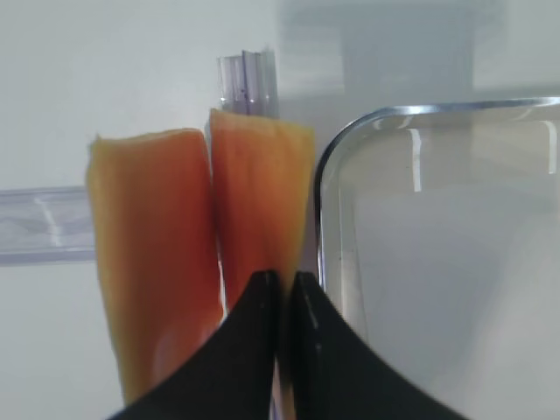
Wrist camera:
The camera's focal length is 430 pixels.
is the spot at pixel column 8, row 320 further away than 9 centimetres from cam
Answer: Yes.
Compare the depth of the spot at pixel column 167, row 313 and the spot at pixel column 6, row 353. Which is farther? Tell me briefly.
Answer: That would be the spot at pixel column 6, row 353.
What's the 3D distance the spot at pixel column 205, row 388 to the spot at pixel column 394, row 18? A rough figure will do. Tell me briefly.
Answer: My estimate is 15 centimetres.
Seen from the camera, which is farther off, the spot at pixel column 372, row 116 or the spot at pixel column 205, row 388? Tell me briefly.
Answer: The spot at pixel column 372, row 116, it's more distant.
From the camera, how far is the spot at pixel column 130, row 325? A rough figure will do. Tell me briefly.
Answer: It's 10 centimetres away.
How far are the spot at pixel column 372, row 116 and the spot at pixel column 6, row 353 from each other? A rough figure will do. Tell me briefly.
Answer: 21 centimetres or so.
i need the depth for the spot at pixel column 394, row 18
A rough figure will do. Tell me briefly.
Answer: The depth is 16 centimetres.
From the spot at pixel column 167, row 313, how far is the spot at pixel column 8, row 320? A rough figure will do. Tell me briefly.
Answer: Straight line: 15 centimetres.
